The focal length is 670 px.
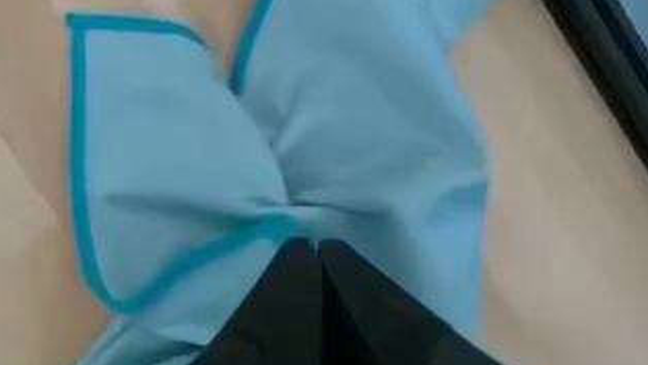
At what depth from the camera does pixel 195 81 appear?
0.29 m

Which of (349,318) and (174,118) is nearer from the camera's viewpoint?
(349,318)

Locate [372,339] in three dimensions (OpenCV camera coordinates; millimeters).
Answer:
(5, 17, 74)

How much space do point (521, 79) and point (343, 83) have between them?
0.10 metres

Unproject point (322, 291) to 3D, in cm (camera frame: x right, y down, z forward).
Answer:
(0.0, 1.4, 8.7)

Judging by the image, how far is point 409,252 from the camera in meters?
0.27

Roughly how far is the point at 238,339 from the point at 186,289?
0.22 m

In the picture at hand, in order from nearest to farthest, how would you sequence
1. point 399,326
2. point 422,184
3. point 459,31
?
point 399,326 < point 422,184 < point 459,31

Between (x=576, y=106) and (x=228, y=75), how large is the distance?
17.3 cm

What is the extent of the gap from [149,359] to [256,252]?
6.4cm

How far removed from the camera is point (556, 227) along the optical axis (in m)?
0.34

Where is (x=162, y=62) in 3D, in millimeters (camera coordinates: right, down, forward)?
(-70, -52, 285)

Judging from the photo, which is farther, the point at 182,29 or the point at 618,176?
the point at 618,176

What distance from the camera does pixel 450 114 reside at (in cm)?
27.7

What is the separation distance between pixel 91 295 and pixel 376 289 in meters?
0.22

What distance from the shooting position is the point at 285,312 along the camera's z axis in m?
0.08

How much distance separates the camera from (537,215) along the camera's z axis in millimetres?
337

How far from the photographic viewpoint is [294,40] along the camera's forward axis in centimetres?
28.8

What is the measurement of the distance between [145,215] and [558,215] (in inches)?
7.77

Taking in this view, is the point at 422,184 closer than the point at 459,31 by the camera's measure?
Yes

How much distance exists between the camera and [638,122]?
1.131 feet

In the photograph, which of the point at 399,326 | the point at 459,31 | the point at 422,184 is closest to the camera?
the point at 399,326

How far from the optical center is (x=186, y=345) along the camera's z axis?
0.28 m
